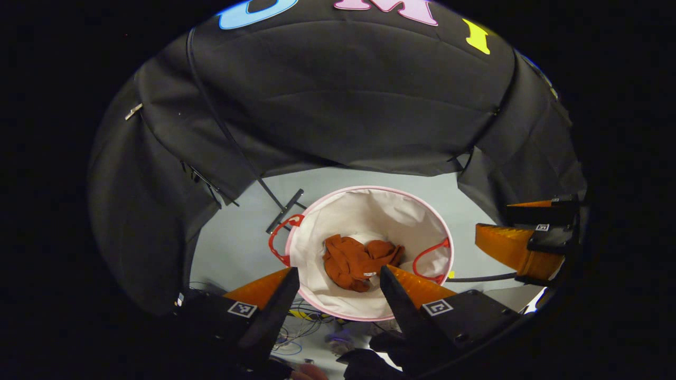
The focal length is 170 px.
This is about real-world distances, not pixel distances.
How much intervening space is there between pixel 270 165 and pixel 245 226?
47.7 cm

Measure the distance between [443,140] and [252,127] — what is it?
91.0 cm

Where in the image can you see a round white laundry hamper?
[369, 210]

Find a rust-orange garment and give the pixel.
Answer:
[357, 261]

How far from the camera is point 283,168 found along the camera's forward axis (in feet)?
2.873

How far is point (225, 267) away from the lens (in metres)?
0.825

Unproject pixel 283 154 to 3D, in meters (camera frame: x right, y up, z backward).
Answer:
(-0.260, 0.211, -0.779)

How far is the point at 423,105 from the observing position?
0.518m

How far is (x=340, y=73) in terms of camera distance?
1.365ft

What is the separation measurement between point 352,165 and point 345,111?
367 millimetres

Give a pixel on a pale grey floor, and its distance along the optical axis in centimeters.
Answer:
(237,243), 89.6 centimeters

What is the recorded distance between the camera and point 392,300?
0.343 feet

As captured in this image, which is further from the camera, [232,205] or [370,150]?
[232,205]

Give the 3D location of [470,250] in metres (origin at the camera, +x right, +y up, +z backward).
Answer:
(0.852, -0.420, -0.758)

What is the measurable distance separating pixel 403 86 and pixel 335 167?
0.651 meters

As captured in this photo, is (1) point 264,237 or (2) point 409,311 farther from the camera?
(1) point 264,237

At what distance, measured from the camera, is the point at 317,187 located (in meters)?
0.963

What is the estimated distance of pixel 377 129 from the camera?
65.1cm

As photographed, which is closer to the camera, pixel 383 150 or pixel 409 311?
pixel 409 311

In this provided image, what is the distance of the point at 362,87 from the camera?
466 millimetres
